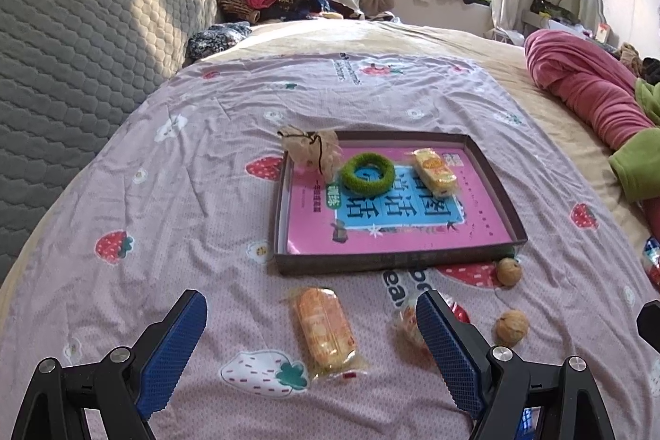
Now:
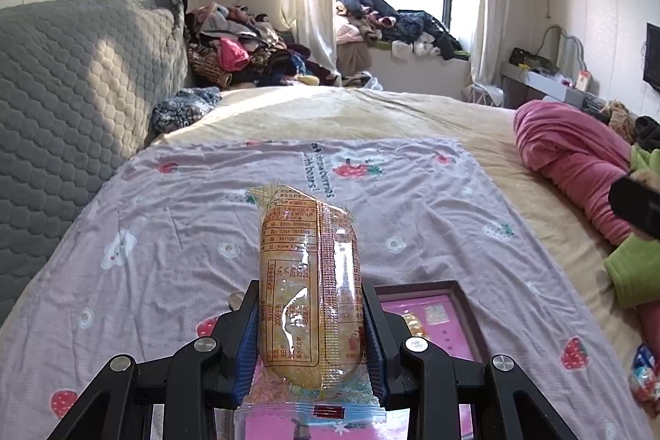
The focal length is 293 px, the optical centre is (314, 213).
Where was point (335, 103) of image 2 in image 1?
[359, 31]
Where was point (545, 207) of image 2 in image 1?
[554, 114]
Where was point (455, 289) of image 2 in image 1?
[468, 142]
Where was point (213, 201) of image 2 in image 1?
[256, 89]
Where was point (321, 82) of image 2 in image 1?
[345, 18]
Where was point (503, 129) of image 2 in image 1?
[518, 60]
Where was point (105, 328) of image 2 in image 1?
[159, 178]
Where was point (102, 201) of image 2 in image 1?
[151, 101]
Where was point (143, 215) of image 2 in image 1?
[191, 104]
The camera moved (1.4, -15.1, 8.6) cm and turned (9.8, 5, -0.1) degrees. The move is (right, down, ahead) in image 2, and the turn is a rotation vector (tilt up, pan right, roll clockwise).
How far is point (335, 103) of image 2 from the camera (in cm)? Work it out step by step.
Same point in image 1: (359, 31)
Lens distortion: too large to triangulate
Estimated depth ≈ 117.5 cm
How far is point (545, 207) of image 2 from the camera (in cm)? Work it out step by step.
Same point in image 1: (554, 114)
Lens distortion: too large to triangulate
Estimated depth ≈ 58.7 cm
